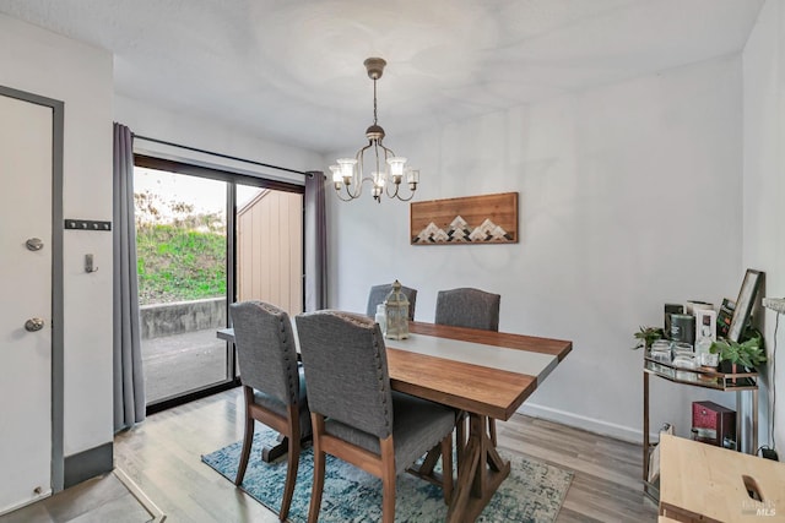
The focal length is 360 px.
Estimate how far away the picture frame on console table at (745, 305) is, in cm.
183.5
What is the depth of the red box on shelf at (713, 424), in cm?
198.0
